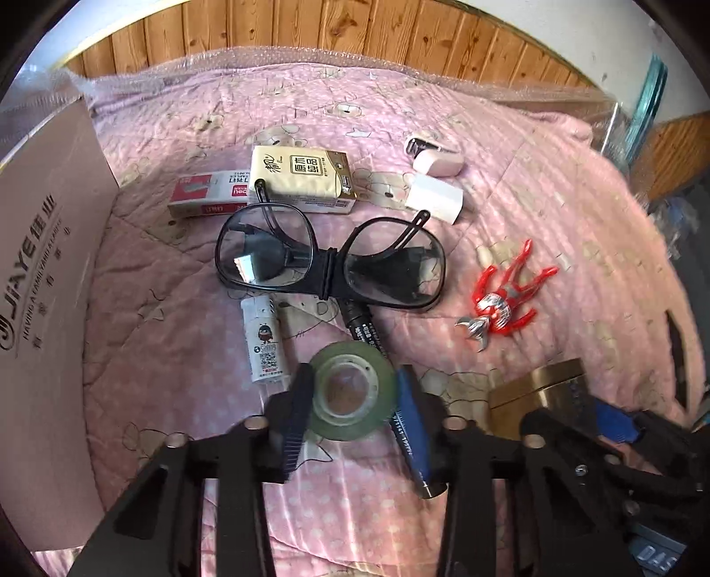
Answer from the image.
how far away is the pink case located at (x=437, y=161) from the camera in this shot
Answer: Approximately 220 millimeters
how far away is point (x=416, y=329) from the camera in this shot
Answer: Approximately 155 millimeters
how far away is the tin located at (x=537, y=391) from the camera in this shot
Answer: Approximately 98 millimeters
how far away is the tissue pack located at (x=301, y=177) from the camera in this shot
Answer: Approximately 168 millimeters
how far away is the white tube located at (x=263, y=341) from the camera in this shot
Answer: Approximately 132 millimeters
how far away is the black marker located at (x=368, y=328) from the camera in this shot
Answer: Approximately 142 millimeters
